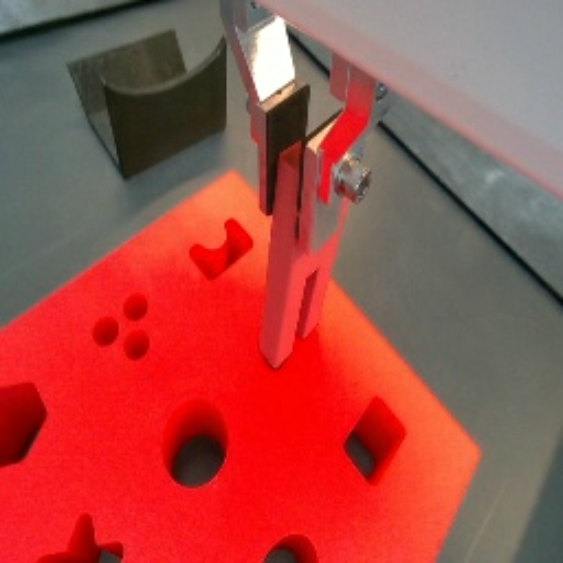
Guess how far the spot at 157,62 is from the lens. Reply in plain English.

Maybe 15.2 in.

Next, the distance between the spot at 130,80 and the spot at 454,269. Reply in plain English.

~14.5 in

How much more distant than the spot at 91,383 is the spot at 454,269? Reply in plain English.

The spot at 454,269 sits 5.7 in further back.

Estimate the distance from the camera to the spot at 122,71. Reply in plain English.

Around 14.5 in.

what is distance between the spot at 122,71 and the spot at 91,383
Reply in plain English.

Close to 11.2 in.

